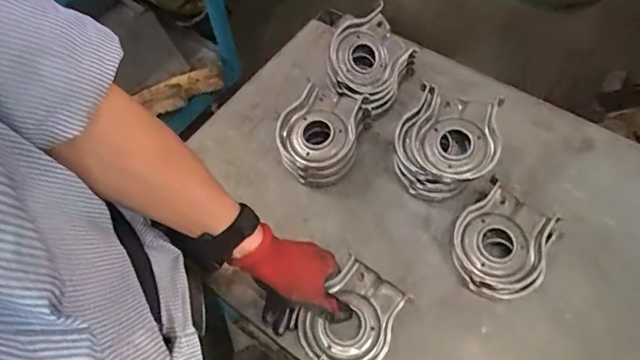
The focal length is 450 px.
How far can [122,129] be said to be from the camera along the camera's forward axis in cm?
35.2

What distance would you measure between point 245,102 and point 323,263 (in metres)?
0.33

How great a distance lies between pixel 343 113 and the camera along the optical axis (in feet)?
2.10

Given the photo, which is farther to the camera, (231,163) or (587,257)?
(231,163)

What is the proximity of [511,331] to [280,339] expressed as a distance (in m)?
0.26

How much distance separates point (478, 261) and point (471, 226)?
0.146 feet

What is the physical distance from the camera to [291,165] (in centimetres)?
60.5

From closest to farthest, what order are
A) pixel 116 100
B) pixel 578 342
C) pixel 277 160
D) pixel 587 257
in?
1. pixel 116 100
2. pixel 578 342
3. pixel 587 257
4. pixel 277 160

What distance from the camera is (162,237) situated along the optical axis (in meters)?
0.41

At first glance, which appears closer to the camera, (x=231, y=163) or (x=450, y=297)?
(x=450, y=297)

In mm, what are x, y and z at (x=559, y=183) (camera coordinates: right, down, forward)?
(327, 4, 613)

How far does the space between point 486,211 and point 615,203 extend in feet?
0.59

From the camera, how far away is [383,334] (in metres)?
0.50

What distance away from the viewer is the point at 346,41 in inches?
25.51

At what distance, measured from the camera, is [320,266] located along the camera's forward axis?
1.567ft

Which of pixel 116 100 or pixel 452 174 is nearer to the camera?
pixel 116 100

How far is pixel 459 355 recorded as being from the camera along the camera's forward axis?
495 mm

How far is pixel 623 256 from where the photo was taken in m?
0.54

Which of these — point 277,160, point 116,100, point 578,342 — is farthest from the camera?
point 277,160

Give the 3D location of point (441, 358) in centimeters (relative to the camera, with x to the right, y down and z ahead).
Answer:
(13.4, 19.6, 49.5)

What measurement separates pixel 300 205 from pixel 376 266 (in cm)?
13.6

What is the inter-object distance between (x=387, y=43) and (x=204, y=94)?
2.859 ft

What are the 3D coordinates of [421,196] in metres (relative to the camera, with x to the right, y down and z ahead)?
(0.136, 0.022, 0.599)
